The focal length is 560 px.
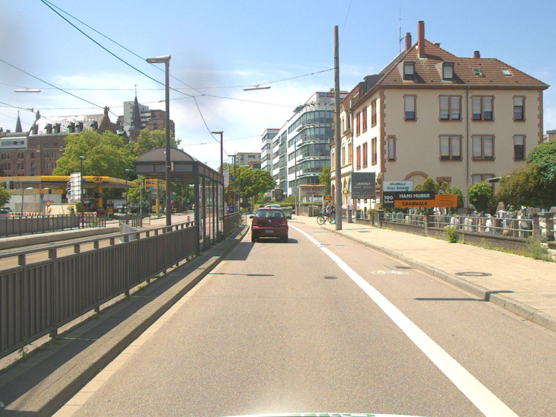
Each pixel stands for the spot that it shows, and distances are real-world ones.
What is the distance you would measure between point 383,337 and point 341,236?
919 inches

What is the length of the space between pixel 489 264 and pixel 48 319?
1090 cm

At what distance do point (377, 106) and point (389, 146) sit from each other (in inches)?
147

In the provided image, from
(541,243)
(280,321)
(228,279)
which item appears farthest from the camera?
(541,243)

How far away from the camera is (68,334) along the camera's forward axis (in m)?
6.50

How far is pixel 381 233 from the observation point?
29218 millimetres

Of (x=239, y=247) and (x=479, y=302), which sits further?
(x=239, y=247)

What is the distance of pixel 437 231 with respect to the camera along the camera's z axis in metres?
23.3

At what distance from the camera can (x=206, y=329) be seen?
23.6 ft

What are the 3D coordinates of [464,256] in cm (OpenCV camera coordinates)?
(533, 132, 1587)

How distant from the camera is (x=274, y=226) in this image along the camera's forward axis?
2363 centimetres

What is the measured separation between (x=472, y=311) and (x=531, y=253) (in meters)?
7.19

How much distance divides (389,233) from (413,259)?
1335cm

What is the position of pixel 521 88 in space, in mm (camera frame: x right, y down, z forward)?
(21680, -10178, 49065)

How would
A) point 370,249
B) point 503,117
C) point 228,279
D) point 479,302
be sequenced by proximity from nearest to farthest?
point 479,302 → point 228,279 → point 370,249 → point 503,117

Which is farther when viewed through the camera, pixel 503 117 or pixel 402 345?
pixel 503 117

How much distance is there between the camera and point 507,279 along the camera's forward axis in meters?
11.2

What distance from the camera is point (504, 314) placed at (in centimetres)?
821

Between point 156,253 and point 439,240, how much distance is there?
14146 millimetres

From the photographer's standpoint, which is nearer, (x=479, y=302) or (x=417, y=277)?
(x=479, y=302)

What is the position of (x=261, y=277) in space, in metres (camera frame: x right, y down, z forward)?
(-0.36, 1.47, 12.68)

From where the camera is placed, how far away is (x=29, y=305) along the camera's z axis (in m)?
5.53

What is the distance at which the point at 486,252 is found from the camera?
1647 cm
